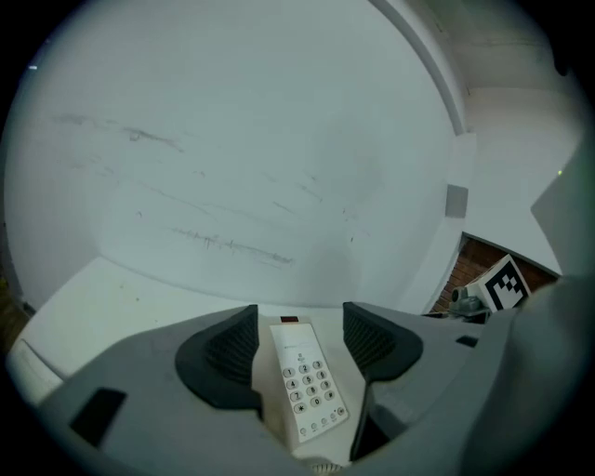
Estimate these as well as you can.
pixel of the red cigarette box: can't see any red cigarette box
wall position in the image: (232, 139)
